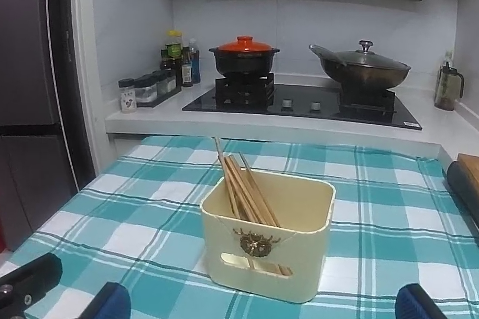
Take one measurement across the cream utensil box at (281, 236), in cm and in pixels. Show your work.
Real size ≈ 15.3 cm
Edges: (203, 224), (327, 244)
Apparent size = √((327 − 203)² + (244 − 224)²) = 126 px
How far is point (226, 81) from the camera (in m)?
1.086
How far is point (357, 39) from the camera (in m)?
1.196
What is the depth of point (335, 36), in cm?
121.0
